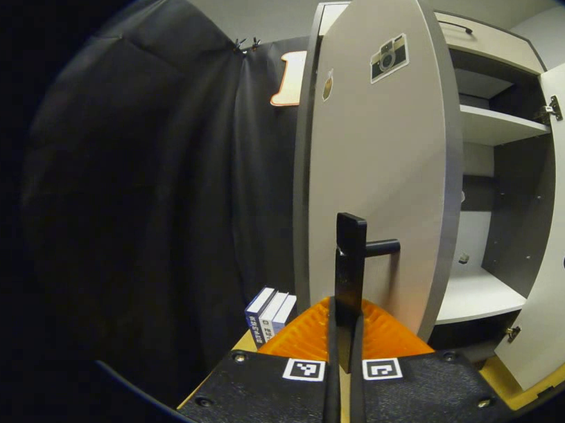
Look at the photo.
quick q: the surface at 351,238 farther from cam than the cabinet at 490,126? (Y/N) N
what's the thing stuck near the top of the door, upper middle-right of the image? It's a sticker of a camera.
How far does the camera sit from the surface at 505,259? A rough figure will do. 0.34m, roughly.
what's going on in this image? A gripper with orange parts and small black-and-white markers is in front of a pale cabinet door, with open shelving to the right and a dark sheet hanging on the left.
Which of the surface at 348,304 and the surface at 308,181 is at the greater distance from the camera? The surface at 308,181 is more distant.
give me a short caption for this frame Gripper at a cabinet door
